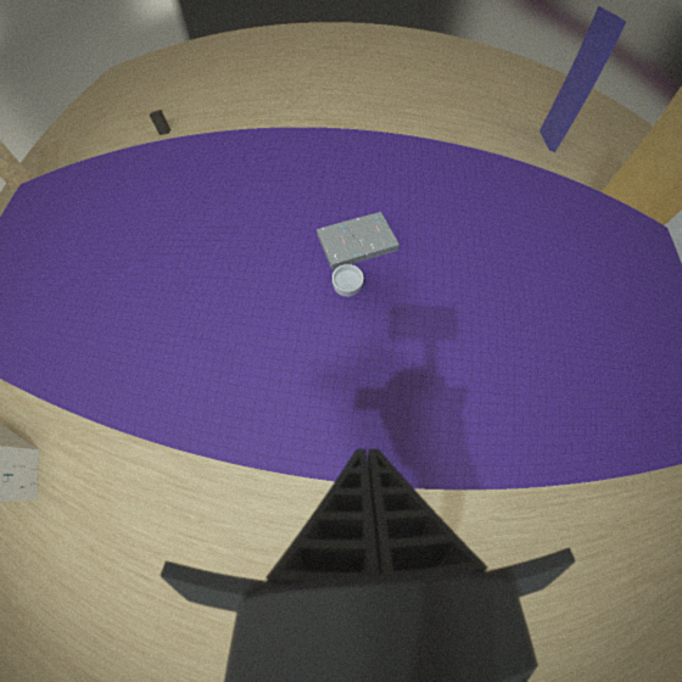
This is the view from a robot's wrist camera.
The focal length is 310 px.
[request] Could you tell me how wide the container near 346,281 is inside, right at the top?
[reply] 4 centimeters
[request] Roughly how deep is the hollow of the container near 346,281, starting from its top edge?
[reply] 1 centimeter
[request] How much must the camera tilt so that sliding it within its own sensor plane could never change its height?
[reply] 18°
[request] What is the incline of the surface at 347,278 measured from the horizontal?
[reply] 1°
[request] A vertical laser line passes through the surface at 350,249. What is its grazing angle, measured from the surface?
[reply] 90°
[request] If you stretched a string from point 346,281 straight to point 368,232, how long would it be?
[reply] 8 centimeters
